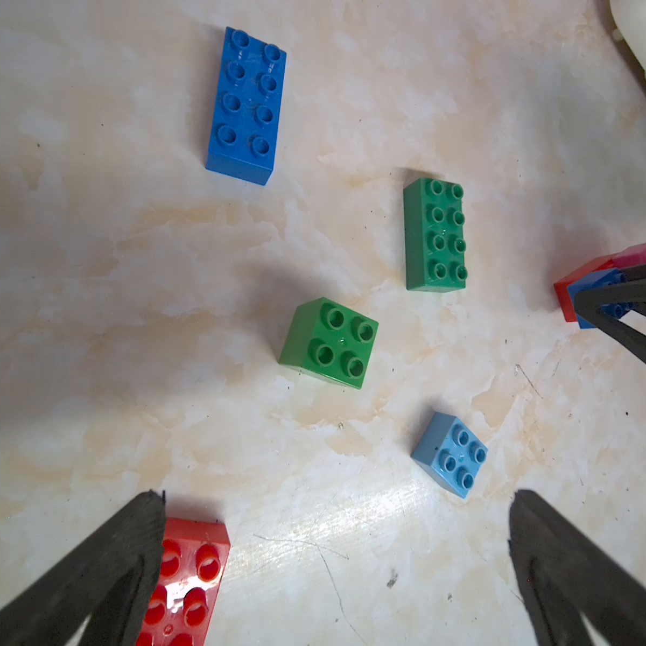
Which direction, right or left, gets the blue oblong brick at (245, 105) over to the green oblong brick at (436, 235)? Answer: right
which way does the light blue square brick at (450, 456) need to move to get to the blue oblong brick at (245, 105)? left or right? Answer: left
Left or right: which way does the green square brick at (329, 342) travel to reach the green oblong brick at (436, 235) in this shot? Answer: right
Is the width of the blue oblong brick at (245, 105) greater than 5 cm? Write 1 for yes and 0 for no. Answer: 0
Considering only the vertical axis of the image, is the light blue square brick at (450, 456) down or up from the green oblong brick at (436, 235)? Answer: down
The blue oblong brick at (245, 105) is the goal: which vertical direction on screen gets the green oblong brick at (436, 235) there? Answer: up
